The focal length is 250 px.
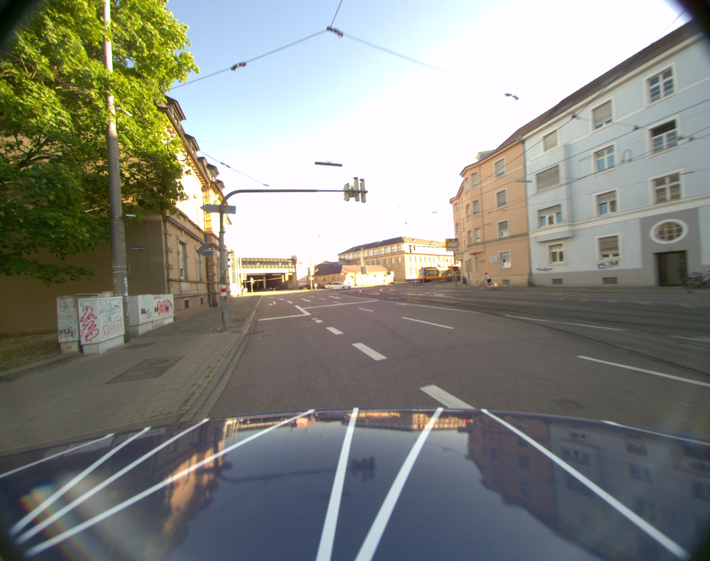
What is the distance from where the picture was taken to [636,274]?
1773 cm

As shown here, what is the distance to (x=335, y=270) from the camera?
6810 centimetres

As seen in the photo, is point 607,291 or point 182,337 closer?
point 182,337

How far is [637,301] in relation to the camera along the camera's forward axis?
12081 mm

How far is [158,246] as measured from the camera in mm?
11899

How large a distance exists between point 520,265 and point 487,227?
6.09m

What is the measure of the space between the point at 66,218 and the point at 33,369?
373 cm

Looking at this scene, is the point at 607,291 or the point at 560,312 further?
the point at 607,291

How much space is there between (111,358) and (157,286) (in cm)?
659

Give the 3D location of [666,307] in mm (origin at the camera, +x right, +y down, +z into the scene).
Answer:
(12008, 933, 9651)

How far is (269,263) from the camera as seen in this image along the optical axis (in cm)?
7961

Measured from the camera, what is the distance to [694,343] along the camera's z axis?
5.23 metres

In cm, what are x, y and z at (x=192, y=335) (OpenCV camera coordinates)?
(-608, 193, 927)

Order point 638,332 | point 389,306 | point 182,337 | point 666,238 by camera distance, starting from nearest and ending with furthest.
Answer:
point 638,332 < point 182,337 < point 389,306 < point 666,238

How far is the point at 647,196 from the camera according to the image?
16994mm

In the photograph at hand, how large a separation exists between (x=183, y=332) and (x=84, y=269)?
5882 millimetres

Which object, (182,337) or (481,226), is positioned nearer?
(182,337)

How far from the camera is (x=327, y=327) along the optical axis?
997 cm

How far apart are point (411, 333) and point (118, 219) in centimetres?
958

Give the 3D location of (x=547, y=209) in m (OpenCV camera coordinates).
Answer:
(17.37, -6.68, 22.66)

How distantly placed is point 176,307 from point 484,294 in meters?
21.3

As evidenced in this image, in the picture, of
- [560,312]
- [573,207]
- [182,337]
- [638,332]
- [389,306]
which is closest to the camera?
[638,332]

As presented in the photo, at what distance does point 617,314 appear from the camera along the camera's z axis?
865 cm
